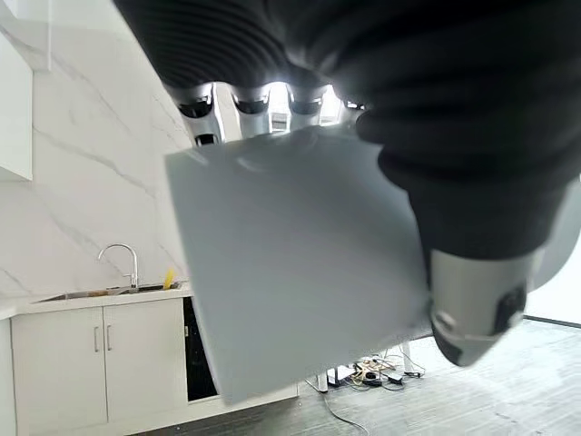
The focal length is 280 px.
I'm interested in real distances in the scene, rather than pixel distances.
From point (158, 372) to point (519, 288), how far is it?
186.1 centimetres

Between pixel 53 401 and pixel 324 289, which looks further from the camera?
pixel 53 401

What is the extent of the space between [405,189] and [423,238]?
1.4 cm

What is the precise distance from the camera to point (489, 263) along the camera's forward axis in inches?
2.48

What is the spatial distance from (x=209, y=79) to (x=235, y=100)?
0.037m

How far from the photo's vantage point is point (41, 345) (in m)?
1.405

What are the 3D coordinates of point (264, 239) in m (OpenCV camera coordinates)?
(-0.010, 0.002, 0.085)

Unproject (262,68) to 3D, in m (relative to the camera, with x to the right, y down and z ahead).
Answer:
(-0.010, -0.051, 0.087)

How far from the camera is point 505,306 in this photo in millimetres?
69

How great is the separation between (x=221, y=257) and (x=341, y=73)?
0.184 feet

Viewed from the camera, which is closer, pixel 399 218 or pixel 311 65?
pixel 311 65

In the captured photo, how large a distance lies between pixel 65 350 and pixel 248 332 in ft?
6.156

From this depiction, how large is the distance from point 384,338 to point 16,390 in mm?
2032

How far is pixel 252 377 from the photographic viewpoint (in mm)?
81

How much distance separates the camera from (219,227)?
0.274ft

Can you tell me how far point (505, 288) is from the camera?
66 millimetres

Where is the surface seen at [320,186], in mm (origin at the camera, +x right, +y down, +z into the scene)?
(7, -15, 91)

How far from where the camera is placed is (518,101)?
0.046 m

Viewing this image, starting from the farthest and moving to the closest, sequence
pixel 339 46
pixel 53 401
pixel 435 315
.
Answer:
1. pixel 53 401
2. pixel 435 315
3. pixel 339 46

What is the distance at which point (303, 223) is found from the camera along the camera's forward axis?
87 millimetres

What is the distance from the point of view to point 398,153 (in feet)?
0.207

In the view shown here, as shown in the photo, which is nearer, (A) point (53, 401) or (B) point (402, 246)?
(B) point (402, 246)

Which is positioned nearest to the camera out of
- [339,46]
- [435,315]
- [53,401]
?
[339,46]
